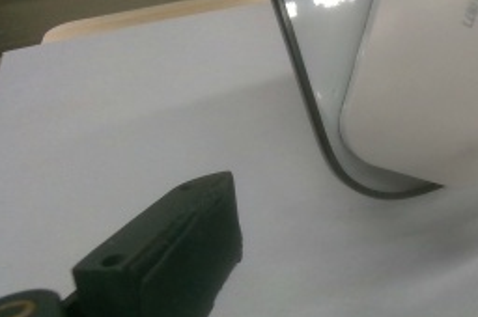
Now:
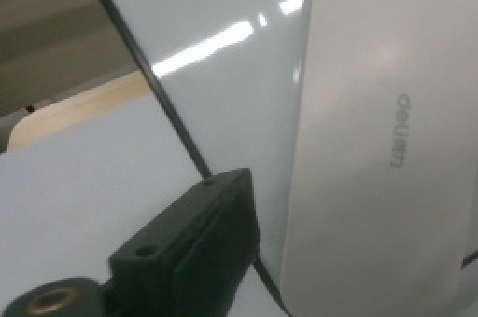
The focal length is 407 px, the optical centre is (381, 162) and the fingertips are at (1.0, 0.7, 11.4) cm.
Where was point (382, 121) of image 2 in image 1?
out of view
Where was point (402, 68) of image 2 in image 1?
out of view
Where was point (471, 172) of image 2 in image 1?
out of view
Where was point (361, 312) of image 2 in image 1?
[414, 159]
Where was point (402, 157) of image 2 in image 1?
[473, 19]
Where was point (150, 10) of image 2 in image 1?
out of view
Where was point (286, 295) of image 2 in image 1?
[351, 125]
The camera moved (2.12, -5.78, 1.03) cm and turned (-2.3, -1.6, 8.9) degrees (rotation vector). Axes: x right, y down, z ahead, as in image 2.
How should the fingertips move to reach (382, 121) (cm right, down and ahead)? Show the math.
Match in image 1: out of view, so can't triangulate
Depth by eye ≈ 13.2 cm
Right of the camera = (x - centre x) × depth / focal length = (382 - 381) × 13.2 / 407 = 0.0 cm
Down from the camera = (y - centre y) × depth / focal length = (121 - 162) × 13.2 / 407 = -1.3 cm
Offset = (right, down, depth) - fingertips = (0.0, -1.3, 13.2) - (1.0, 0.7, 11.4) = (-1.0, -2.0, 1.8) cm
Between the fingers? no
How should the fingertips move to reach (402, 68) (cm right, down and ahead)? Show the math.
Match in image 1: out of view, so can't triangulate
Depth by eye ≈ 13.4 cm
Right of the camera = (x - centre x) × depth / focal length = (402 - 381) × 13.4 / 407 = 0.7 cm
Down from the camera = (y - centre y) × depth / focal length = (68 - 162) × 13.4 / 407 = -3.1 cm
Offset = (right, down, depth) - fingertips = (0.7, -3.1, 13.4) - (1.0, 0.7, 11.4) = (-0.3, -3.8, 2.0) cm
Between the fingers? no
